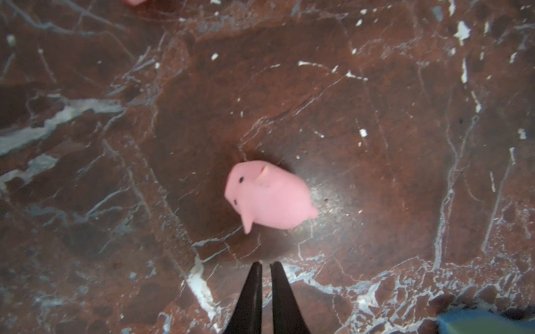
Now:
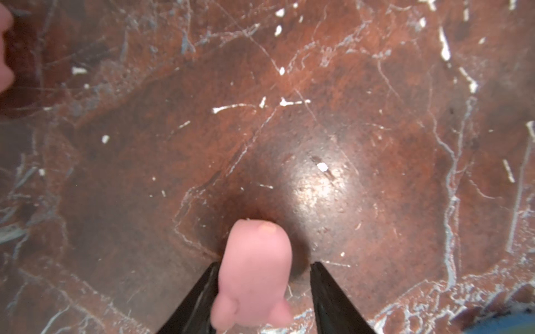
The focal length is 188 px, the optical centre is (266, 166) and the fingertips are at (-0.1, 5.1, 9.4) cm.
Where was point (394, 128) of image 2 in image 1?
[420, 120]
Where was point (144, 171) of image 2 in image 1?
[233, 91]
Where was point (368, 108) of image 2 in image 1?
[405, 99]
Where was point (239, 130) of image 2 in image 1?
[312, 83]
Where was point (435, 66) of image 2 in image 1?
[456, 85]
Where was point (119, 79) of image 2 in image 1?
[241, 17]
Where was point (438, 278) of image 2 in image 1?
[427, 258]
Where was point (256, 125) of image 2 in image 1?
[325, 84]
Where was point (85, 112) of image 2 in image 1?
[208, 31]
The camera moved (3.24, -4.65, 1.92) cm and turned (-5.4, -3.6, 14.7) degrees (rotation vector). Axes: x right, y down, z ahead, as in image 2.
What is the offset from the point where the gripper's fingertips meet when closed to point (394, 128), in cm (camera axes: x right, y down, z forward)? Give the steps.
Same point in image 1: (420, 120)
Lens distortion: small
Corrected for the turn = (420, 120) rotated by (5.4, 3.6, -14.7) degrees = (426, 54)
Parallax in y = 54 - 128 = -74 px
Pixels from centre = 54 - 166 = -112 px
Depth = (focal length * move down - pixels from centre * move ahead) / parallax = (188 * (-4.65) - (-112) * 1.92) / (-74) = (-874.2 - (-215.04)) / (-74) = -659.16 / (-74) = 8.9 cm
Right of the camera = (x - centre x) * depth / focal length = (394 - 266) * 8.9 / 188 = 6.1 cm
Down from the camera = (y - centre y) * depth / focal length = (128 - 166) * 8.9 / 188 = -1.8 cm
From the fingertips = (right, down, depth) - fingertips = (6.1, -1.8, 8.9) - (-0.1, 5.1, 9.4) = (6.2, -6.9, -0.5) cm
Between the fingers? no
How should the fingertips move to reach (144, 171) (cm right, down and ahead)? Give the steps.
Same point in image 1: (233, 91)
Lens distortion: small
Corrected for the turn = (233, 91) rotated by (5.4, 3.6, -14.7) degrees = (223, 81)
Parallax in y = 81 - 171 = -90 px
Pixels from centre = 81 - 166 = -85 px
Depth = (focal length * move down - pixels from centre * move ahead) / parallax = (188 * (-4.65) - (-85) * 1.92) / (-90) = (-874.2 - (-163.2)) / (-90) = -711 / (-90) = 7.9 cm
Right of the camera = (x - centre x) * depth / focal length = (144 - 266) * 7.9 / 188 = -5.1 cm
Down from the camera = (y - centre y) * depth / focal length = (171 - 166) * 7.9 / 188 = 0.2 cm
From the fingertips = (right, down, depth) - fingertips = (-5.1, 0.2, 7.9) - (-0.1, 5.1, 9.4) = (-5.0, -4.9, -1.5) cm
Between the fingers? no
